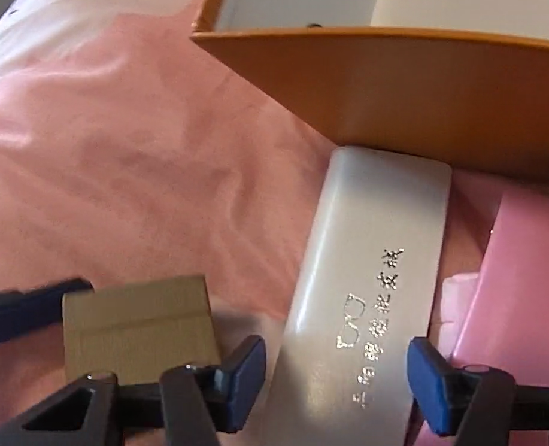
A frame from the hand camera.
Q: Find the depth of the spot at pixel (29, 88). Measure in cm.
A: 21.3 cm
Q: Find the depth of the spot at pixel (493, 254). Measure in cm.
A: 14.1 cm
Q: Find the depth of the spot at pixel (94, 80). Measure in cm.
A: 21.2 cm
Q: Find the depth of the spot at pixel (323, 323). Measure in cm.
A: 17.3 cm
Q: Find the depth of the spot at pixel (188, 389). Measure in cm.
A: 8.6 cm
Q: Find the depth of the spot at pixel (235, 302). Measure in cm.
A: 20.8 cm
